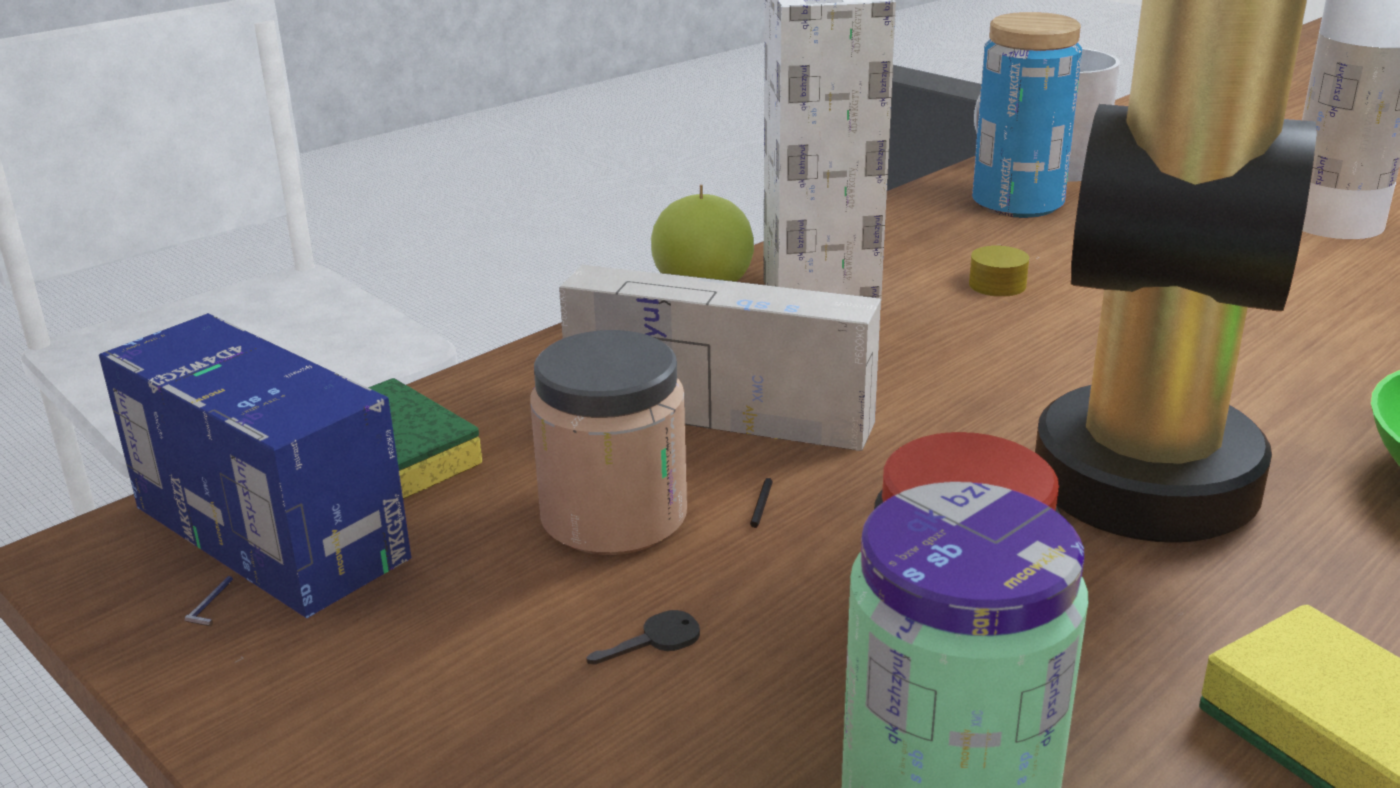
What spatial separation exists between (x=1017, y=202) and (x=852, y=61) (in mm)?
289

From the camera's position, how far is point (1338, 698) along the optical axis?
55.5 centimetres

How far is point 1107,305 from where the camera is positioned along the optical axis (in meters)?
0.702

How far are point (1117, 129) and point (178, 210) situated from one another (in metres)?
1.508

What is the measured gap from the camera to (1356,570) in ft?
2.238

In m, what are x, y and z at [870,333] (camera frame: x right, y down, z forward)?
(0.096, -0.034, 0.766)

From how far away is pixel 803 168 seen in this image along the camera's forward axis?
2.969 feet

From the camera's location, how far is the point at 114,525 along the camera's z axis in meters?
0.739

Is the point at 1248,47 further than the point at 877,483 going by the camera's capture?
No

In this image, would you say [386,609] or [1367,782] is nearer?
[1367,782]

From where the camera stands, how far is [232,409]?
2.135 feet

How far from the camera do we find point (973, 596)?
17.52 inches

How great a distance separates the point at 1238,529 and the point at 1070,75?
18.70 inches

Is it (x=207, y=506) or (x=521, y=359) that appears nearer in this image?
(x=207, y=506)

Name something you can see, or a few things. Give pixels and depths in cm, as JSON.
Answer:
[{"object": "box", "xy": [260, 459], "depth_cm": 62.9}, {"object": "jar", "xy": [609, 441], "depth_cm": 66.7}]

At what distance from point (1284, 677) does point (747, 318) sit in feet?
1.121

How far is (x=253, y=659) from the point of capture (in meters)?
0.636

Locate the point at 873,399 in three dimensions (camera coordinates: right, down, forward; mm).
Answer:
(103, 3, 806)
